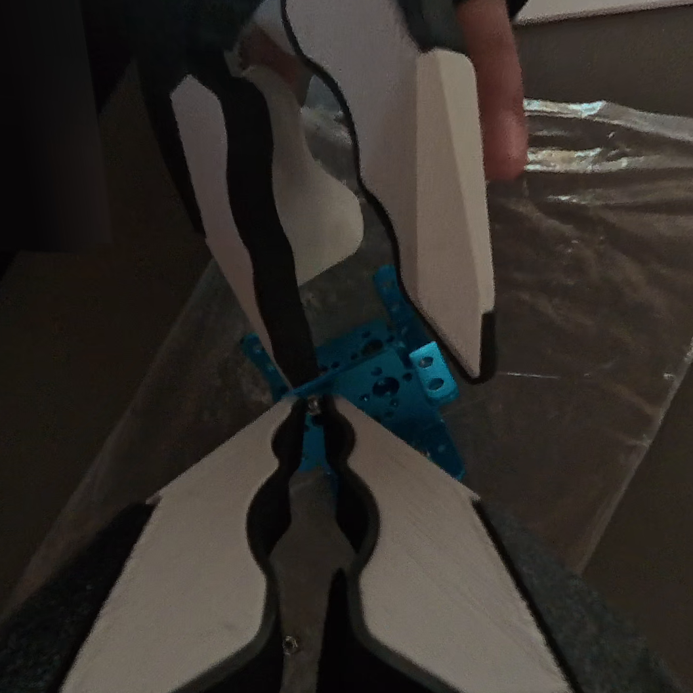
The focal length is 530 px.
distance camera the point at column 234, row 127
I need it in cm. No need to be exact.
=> Around 16 cm.
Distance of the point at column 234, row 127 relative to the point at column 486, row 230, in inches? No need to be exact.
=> Straight line: 3 in.
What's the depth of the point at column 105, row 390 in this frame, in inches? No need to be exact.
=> Maybe 9 in.
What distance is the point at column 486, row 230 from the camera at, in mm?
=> Approximately 123 mm.
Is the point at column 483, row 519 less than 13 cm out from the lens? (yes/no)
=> Yes.
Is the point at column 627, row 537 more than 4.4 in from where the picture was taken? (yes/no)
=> Yes.
